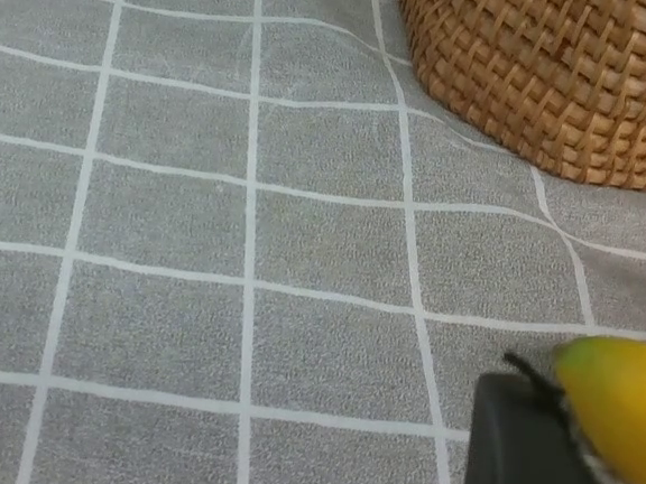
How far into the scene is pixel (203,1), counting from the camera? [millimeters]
353
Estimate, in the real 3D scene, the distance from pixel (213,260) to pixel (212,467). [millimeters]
62
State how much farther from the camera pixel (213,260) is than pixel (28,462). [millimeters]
55
